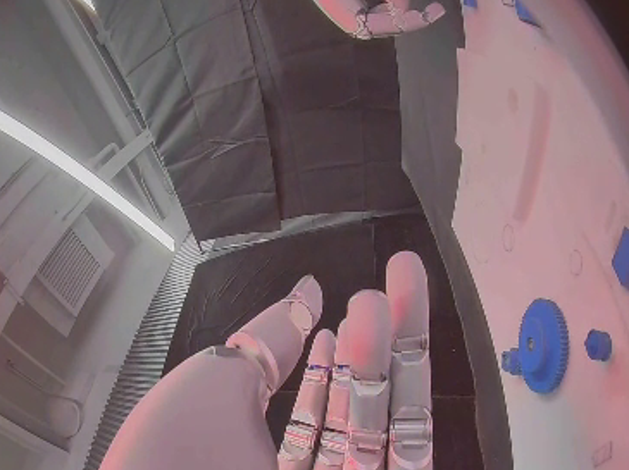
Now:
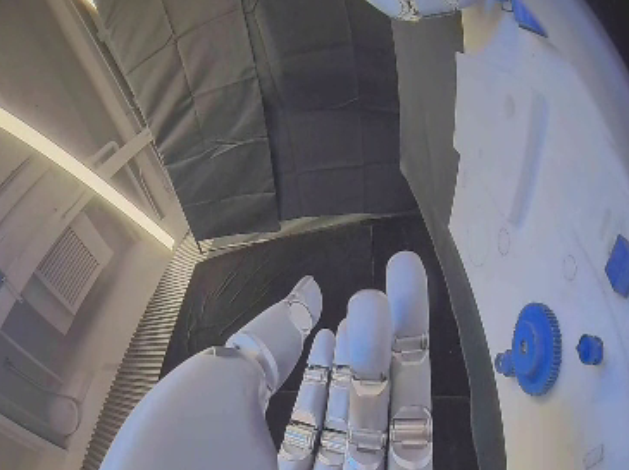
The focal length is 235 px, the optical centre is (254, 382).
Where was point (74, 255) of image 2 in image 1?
[76, 257]
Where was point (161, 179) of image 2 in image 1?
[161, 180]
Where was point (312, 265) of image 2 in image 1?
[313, 265]
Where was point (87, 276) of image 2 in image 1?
[88, 278]
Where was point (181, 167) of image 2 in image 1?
[182, 168]
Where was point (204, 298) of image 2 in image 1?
[205, 299]
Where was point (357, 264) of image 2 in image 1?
[359, 263]
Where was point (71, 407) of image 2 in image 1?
[73, 409]
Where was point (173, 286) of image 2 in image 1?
[174, 287]
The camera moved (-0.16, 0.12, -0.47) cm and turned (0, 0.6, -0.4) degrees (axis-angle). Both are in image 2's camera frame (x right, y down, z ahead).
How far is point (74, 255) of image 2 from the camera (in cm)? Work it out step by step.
Same point in image 1: (76, 257)
Lens distortion: too large to triangulate
Depth by eye ≈ 135.1 cm
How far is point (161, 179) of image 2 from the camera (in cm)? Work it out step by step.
Same point in image 1: (161, 180)
Lens distortion: too large to triangulate
Depth by eye ≈ 202.7 cm
